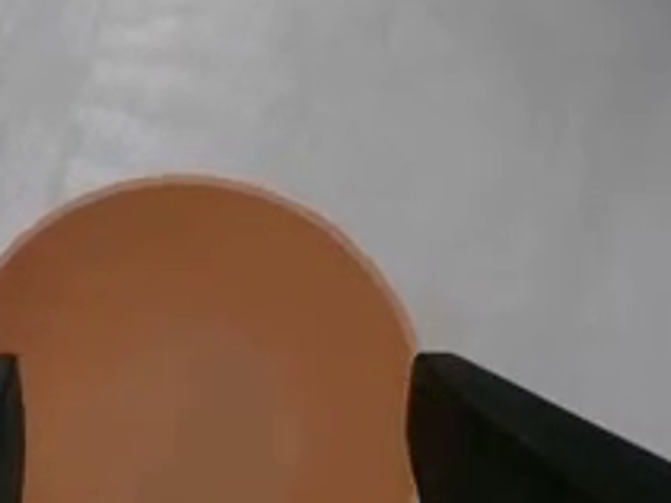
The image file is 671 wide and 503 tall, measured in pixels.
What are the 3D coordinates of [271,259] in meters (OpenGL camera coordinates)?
(-0.023, -0.003, -0.361)

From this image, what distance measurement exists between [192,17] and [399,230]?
4.96 inches

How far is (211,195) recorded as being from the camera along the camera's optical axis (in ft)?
1.150

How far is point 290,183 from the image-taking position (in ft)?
1.372

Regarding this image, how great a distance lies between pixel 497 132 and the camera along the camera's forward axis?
43.9 centimetres

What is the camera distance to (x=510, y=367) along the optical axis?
16.00 inches

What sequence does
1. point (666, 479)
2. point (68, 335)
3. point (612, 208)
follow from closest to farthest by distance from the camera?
point (666, 479) < point (68, 335) < point (612, 208)

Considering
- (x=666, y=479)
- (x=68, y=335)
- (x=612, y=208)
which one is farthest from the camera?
(x=612, y=208)

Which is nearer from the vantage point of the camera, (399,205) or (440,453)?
(440,453)

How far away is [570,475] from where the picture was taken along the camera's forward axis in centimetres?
8.1

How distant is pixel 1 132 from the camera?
0.406m

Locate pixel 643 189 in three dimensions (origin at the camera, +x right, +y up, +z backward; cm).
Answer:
(11.8, 2.5, -44.0)

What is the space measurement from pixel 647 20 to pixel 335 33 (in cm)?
13.1

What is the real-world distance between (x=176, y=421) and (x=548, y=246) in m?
0.162

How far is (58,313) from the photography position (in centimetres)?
35.4

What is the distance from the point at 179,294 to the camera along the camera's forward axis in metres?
0.372

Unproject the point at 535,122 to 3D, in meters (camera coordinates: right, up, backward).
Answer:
(0.079, 0.053, -0.443)

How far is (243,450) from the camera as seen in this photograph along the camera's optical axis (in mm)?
367

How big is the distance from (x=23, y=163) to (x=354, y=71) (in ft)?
0.468

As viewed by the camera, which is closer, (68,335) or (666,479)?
(666,479)

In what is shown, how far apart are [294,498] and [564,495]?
290mm

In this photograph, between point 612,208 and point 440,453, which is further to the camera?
point 612,208

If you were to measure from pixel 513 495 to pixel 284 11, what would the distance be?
0.379 m
